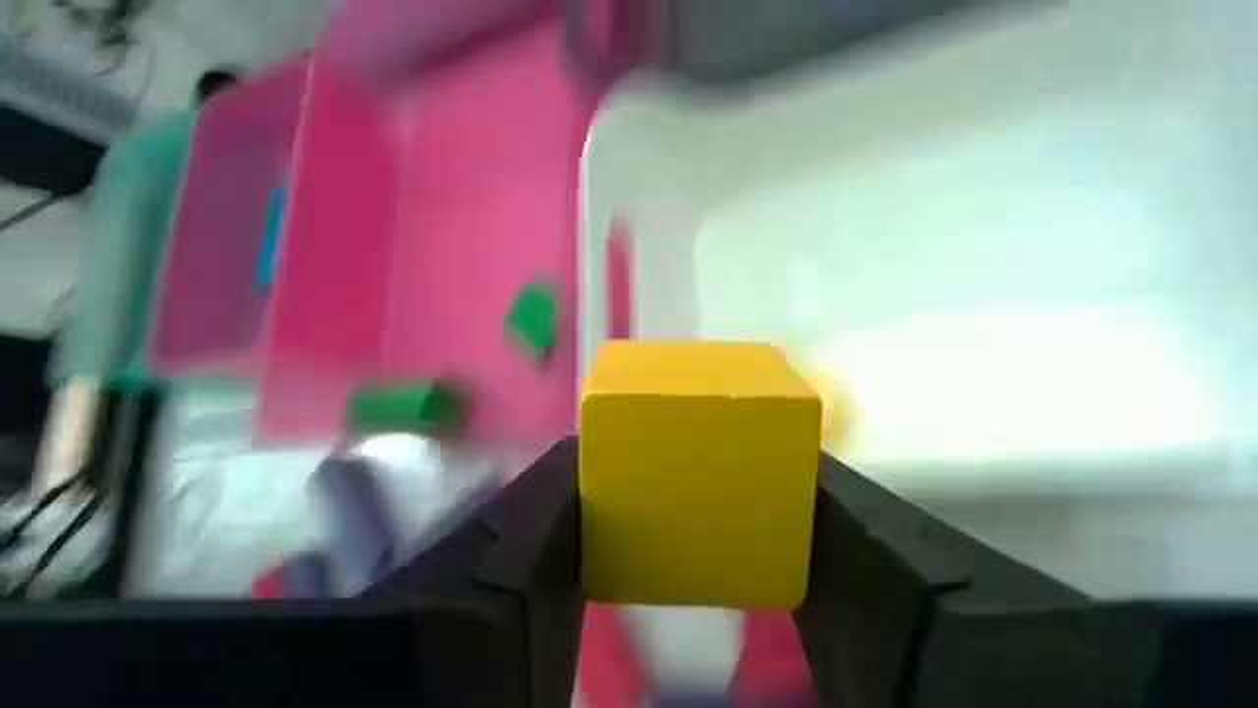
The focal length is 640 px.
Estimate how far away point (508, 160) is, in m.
0.363
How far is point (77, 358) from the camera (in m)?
0.463
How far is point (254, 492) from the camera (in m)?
0.425
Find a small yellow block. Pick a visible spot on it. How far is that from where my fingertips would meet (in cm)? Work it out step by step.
Where the fingertips would meet: at (688, 464), depth ~ 10.9 cm
Small yellow block: at (698, 469), depth ~ 8.0 cm
Ahead = object depth - fingertip depth = 8.0 - 10.9 = -2.9 cm
Right of the fingertips ~ -0.1 cm
Down from the fingertips ~ -0.4 cm
Distance = sqrt(ahead**2 + right**2 + down**2) = sqrt((-2.9)**2 + (-0.1)**2 + (-0.4)**2) = 2.9 cm
